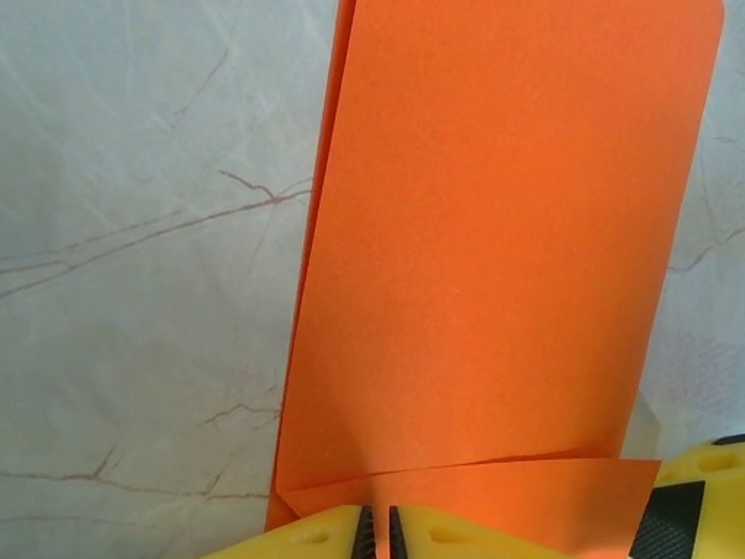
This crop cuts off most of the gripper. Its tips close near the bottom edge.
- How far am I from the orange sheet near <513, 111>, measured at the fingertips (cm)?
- 7.3 centimetres.
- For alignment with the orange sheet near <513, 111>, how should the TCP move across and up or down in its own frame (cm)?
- Right 2.3 centimetres, then up 6.1 centimetres.
